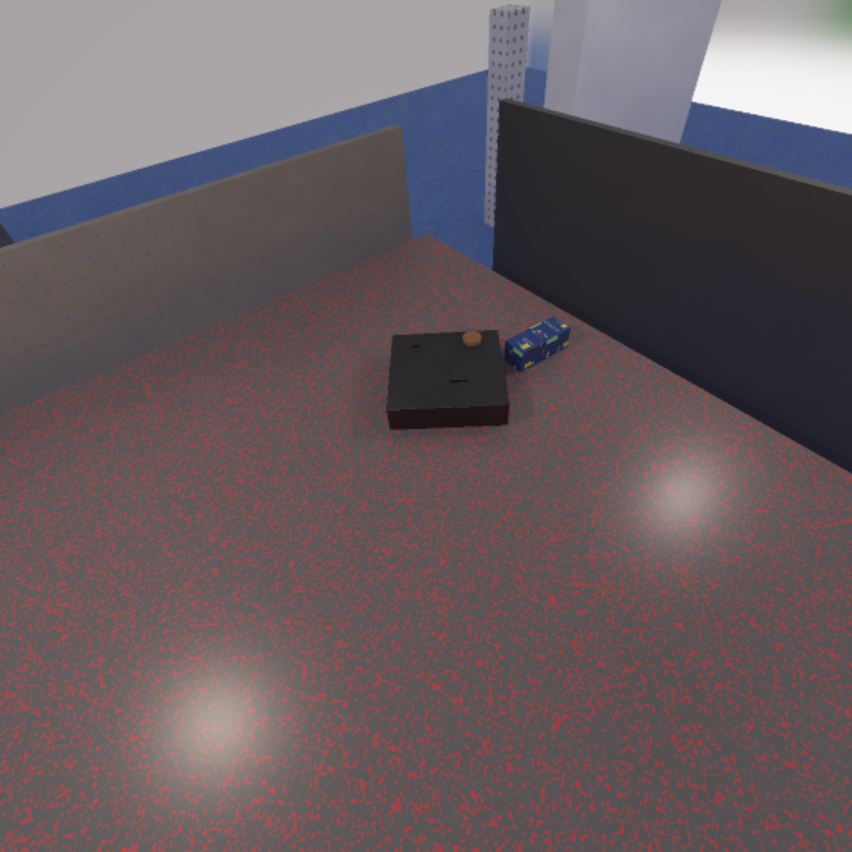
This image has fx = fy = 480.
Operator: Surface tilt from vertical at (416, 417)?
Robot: 0 degrees
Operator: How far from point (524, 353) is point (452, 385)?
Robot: 5 inches
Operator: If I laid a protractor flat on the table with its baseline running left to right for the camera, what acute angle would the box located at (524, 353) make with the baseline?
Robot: 34 degrees
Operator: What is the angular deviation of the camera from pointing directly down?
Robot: 42 degrees
